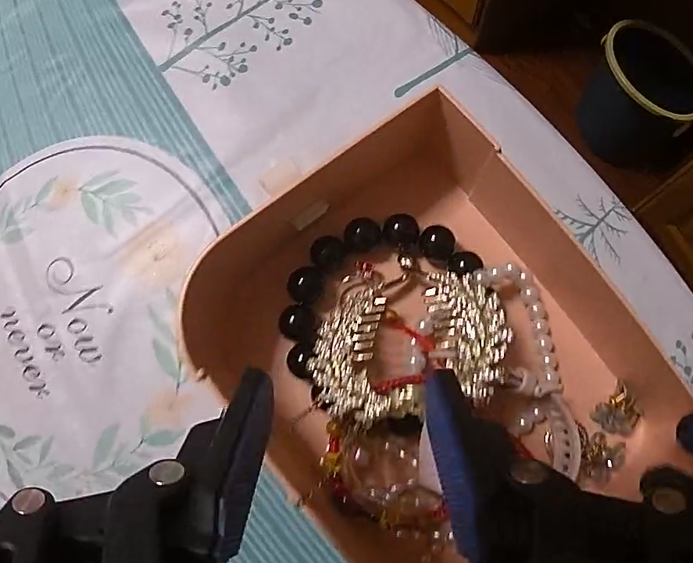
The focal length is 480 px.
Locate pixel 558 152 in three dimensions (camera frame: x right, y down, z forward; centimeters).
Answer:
(10.4, -6.2, 21.4)

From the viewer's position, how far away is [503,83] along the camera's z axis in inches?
8.84

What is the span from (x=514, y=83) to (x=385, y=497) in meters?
1.031

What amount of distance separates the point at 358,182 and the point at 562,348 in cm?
11.2

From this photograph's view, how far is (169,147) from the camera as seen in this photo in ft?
0.727

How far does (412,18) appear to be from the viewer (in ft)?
0.773

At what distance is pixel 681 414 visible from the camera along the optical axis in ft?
0.496

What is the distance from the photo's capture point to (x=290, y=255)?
193mm

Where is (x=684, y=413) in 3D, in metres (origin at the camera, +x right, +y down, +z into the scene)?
(0.131, 0.054, 0.149)

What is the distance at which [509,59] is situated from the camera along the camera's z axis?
99.5 cm

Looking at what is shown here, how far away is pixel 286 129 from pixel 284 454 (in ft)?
0.483

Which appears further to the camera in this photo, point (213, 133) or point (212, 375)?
point (213, 133)

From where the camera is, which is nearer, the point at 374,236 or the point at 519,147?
the point at 374,236

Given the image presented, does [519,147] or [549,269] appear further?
[519,147]

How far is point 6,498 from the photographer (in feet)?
0.601

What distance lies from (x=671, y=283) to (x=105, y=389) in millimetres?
273

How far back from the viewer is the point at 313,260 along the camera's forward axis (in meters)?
0.194

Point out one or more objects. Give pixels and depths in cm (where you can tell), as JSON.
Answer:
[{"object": "dark bucket", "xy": [653, 96], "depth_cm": 73.5}, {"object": "pearl bracelet", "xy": [536, 307]}, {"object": "pink jewelry box", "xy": [466, 135], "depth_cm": 17.6}, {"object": "black bead bracelet", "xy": [356, 236]}, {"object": "gold leaf hair comb", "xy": [478, 333], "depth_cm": 16.0}]
